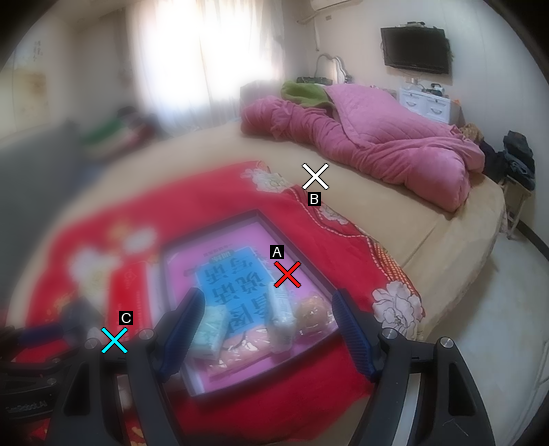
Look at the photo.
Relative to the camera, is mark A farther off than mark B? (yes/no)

no

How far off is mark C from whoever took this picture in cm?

around 17.4cm

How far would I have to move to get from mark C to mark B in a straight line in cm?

around 63.6cm

